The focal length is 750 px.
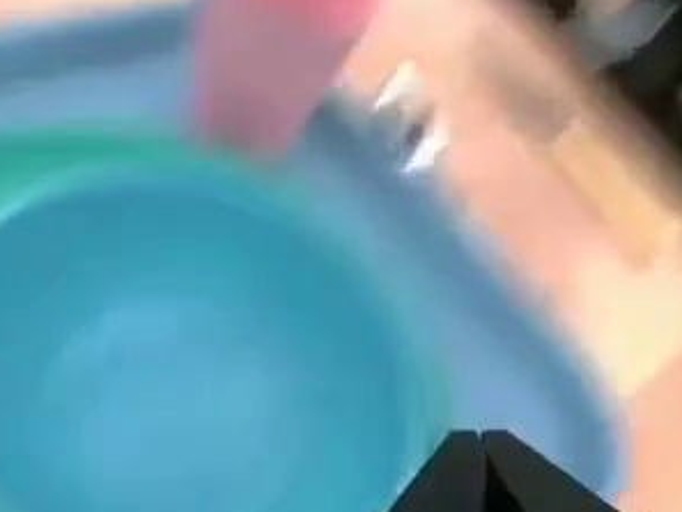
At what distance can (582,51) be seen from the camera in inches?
24.20

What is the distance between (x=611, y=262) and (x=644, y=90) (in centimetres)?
20.2

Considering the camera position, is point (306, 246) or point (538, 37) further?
point (538, 37)

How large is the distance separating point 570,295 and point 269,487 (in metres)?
0.247

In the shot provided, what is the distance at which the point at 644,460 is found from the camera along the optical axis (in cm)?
38.1

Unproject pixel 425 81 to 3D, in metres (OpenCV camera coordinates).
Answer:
(0.059, -0.117, 0.515)

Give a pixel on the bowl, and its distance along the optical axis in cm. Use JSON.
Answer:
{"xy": [143, 384], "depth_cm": 27.5}

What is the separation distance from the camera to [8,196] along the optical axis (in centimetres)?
31.7

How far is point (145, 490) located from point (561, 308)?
26.3cm

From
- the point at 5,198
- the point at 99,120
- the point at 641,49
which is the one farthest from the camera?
the point at 641,49

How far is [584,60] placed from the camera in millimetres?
616

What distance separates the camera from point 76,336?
0.873 ft

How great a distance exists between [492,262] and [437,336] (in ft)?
0.246

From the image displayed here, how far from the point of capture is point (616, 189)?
0.525m

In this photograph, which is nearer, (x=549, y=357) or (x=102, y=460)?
(x=102, y=460)

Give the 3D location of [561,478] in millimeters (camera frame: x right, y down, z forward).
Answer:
(26, 26, 83)

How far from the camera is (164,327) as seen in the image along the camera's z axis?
11.07 inches

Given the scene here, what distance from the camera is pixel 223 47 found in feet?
1.134
